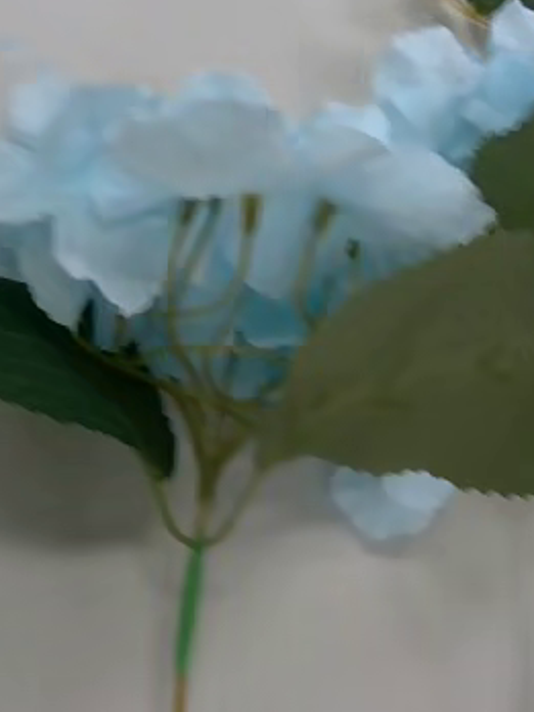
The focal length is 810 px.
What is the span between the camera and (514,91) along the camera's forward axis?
0.804 feet

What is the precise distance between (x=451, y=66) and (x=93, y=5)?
0.13 m

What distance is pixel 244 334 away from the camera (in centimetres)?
21.3

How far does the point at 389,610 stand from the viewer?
0.26 meters

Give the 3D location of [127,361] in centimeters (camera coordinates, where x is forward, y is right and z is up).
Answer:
(21.8, -3.8, -0.1)

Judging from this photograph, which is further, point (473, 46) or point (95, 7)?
point (473, 46)

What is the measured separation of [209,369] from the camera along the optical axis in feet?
0.71

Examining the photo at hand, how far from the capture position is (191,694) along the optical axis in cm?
21.9

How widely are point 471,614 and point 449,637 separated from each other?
13mm

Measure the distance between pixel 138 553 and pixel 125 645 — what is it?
0.02m

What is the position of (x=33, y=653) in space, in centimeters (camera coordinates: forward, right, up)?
(20.3, -5.9, -7.5)

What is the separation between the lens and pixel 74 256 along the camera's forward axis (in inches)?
7.14

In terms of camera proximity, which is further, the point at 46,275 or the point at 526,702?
the point at 526,702

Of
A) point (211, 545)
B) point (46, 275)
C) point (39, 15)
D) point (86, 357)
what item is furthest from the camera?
point (39, 15)

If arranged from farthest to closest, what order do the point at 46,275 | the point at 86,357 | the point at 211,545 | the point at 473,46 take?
the point at 473,46
the point at 211,545
the point at 86,357
the point at 46,275

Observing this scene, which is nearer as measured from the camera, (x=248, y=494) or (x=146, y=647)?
(x=146, y=647)

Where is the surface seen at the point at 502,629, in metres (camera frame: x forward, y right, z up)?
(0.280, 0.082, -0.095)

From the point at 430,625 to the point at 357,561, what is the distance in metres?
0.03

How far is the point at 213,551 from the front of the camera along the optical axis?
235 mm

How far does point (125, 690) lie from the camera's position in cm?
21.1

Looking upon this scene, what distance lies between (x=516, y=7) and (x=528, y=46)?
1.7cm

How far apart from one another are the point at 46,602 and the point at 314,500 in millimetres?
90

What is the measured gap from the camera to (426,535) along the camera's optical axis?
276 millimetres
